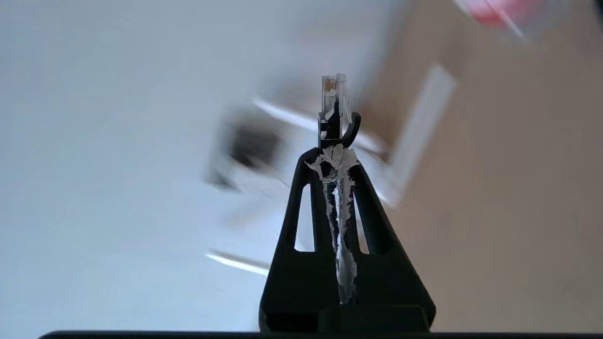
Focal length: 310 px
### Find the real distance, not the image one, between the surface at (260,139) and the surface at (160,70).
15.6 centimetres.

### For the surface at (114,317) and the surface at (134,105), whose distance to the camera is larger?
The surface at (114,317).

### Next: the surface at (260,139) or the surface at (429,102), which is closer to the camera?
The surface at (429,102).

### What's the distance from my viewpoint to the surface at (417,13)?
40.3 centimetres.

